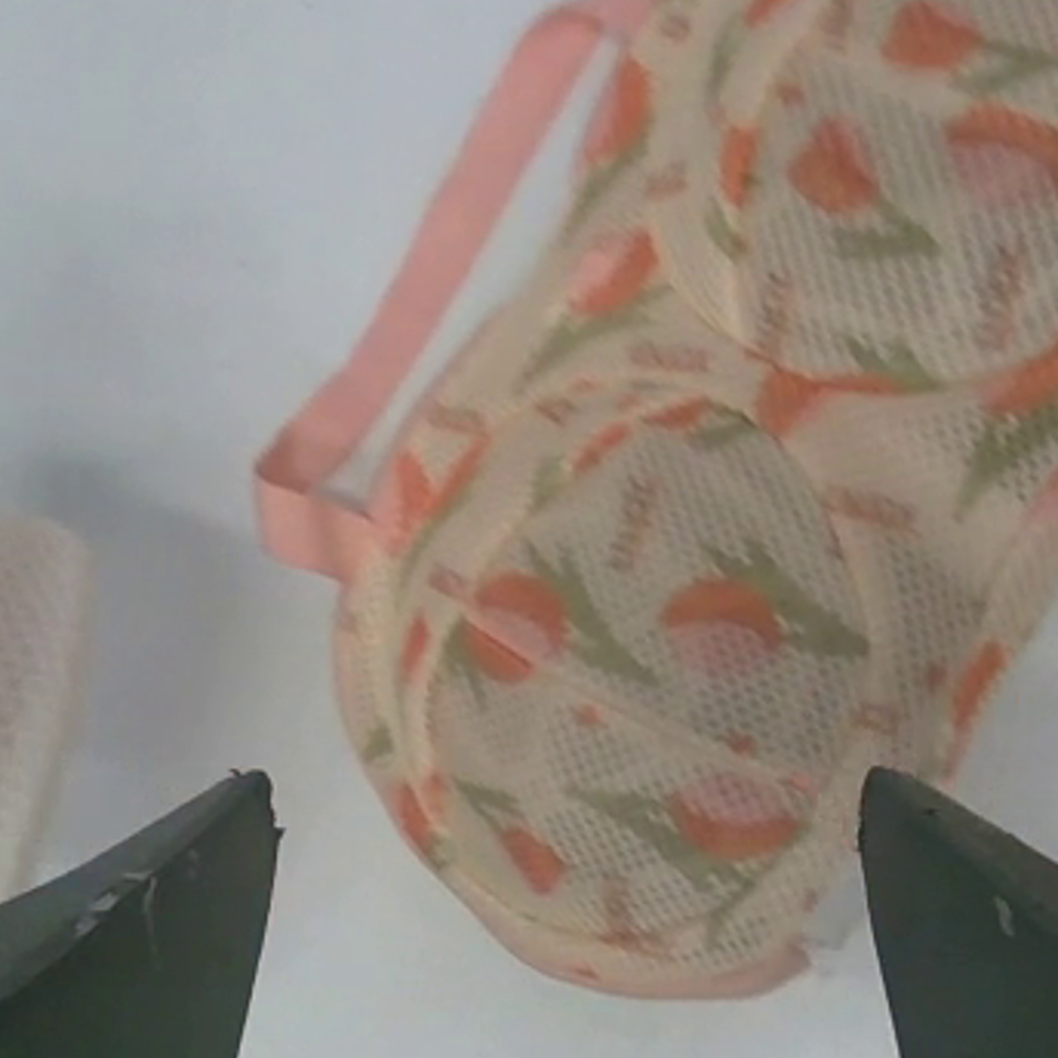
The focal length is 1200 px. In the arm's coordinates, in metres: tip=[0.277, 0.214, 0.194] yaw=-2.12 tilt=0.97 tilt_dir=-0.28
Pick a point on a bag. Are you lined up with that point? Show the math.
Bag: pixel (958, 182)
Spot straight below the gripper: (785, 753)
Error right in the picture ≈ 0.040 m
Error up in the picture ≈ 0.124 m
Picture right, in the arm's axes = (cos(yaw), sin(yaw)) = (cos(-2.12), sin(-2.12)) = (-0.522, -0.853)
Picture up, in the arm's axes = (-sin(yaw), cos(yaw)) = (0.853, -0.522)
Move = error right × picture right + error up × picture up = 0.040 × (-0.522, -0.853) + 0.124 × (0.853, -0.522) = (0.085, -0.099) m
Goal = tip + move = (0.277, 0.214) + (0.085, -0.099) = (0.362, 0.115) m
Length of the move = √(0.085² + (-0.099)²) = 0.130 m
Lined up (within 0.02 m)? 0.130 ≥ 0.02, so no
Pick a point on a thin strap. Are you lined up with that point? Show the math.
Thin strap: pixel (315, 533)
Spot straight below the gripper: (785, 753)
Error right in the picture ≈ -0.141 m
Error up in the picture ≈ 0.062 m
Picture right, in the arm's axes = (cos(yaw), sin(yaw)) = (cos(-2.12), sin(-2.12)) = (-0.522, -0.853)
Picture up, in the arm's axes = (-sin(yaw), cos(yaw)) = (0.853, -0.522)
Move = error right × picture right + error up × picture up = -0.141 × (-0.522, -0.853) + 0.062 × (0.853, -0.522) = (0.126, 0.088) m
Goal = tip + move = (0.277, 0.214) + (0.126, 0.088) = (0.403, 0.302) m
Length of the move = √(0.126² + 0.088²) = 0.154 m
Lined up (within 0.02 m)? 0.154 ≥ 0.02, so no
